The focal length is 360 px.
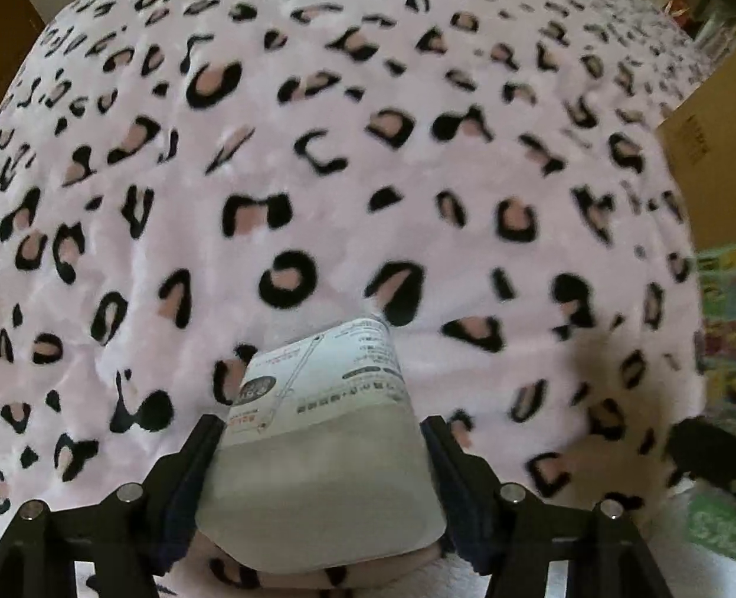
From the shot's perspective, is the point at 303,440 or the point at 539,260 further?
the point at 539,260

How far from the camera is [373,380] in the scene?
0.10 meters

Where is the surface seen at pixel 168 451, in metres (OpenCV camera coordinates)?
(-0.095, 0.074, 0.145)

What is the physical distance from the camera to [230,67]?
7.68 inches

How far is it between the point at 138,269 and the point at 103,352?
4.9cm

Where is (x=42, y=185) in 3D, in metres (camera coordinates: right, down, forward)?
(-0.226, -0.088, 0.171)

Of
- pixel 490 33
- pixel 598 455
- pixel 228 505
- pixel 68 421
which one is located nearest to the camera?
pixel 228 505

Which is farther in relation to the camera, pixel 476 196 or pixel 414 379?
pixel 476 196

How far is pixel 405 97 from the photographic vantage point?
199mm

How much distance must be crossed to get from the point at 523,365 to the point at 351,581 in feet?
0.45

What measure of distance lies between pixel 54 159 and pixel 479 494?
311 mm

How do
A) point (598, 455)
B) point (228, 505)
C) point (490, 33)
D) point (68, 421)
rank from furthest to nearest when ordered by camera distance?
point (490, 33)
point (598, 455)
point (68, 421)
point (228, 505)

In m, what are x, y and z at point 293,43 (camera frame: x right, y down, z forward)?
(-0.045, -0.178, 0.203)

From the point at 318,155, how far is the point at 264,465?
159mm

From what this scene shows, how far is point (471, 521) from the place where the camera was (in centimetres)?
6.9

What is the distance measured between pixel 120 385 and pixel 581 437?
9.72 inches

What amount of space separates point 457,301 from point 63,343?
216mm

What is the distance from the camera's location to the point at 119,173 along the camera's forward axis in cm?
17.9

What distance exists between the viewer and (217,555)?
132mm

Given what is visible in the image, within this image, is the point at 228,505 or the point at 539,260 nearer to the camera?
the point at 228,505

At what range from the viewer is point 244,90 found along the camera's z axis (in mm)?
192

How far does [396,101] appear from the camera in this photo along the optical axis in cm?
19.8

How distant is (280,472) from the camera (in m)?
0.08
